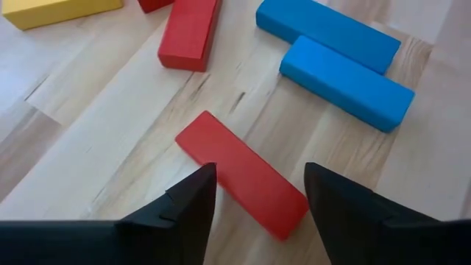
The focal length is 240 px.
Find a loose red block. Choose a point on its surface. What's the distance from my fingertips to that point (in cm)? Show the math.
Where the fingertips would meet: at (259, 176), depth ≈ 11.0 cm
Loose red block: at (239, 172), depth ≈ 12.5 cm
Forward = object depth - fingertip depth = 12.5 - 11.0 = 1.5 cm
Right of the fingertips ≈ -0.9 cm
Down from the fingertips ≈ 0.1 cm
Total distance = sqrt(forward^2 + right^2 + down^2) = sqrt(1.5^2 + (-0.9)^2 + 0.1^2) = 1.8 cm
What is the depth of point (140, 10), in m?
0.178
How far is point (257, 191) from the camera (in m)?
0.122
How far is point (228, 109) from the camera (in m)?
0.149
